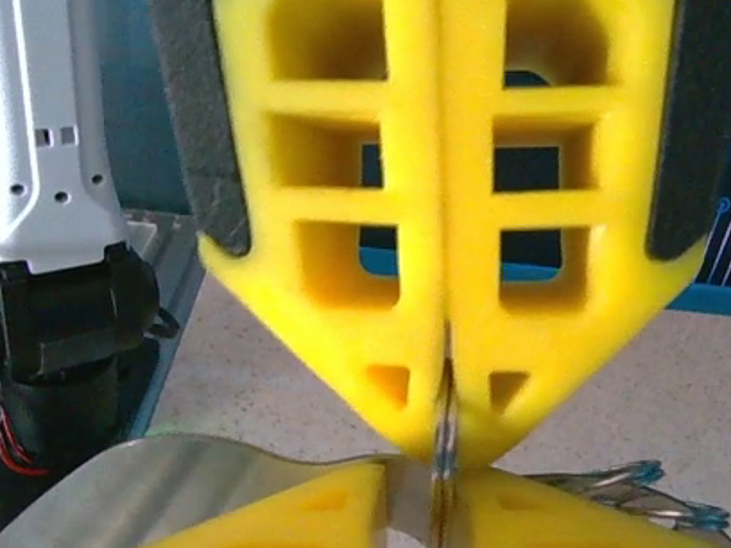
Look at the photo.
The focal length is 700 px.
Operator: nearer the camera? the spot at (713, 244) or the spot at (81, 403)
A: the spot at (713, 244) B: the spot at (81, 403)
Robot: B: the spot at (81, 403)
Operator: At what distance from the camera does the spot at (153, 305) appear?
A: 41.1 inches B: 15.5 inches C: 25.3 inches D: 66.8 inches
Robot: B: 15.5 inches
Operator: How far back from the lens is the spot at (233, 391)?
A: 5.6 inches B: 10.7 inches C: 3.0 inches D: 20.2 inches
Robot: D: 20.2 inches
Operator: How far off is the spot at (233, 391) from the spot at (713, 244)?
A: 10.0 inches B: 21.6 inches C: 46.8 inches
Robot: B: 21.6 inches
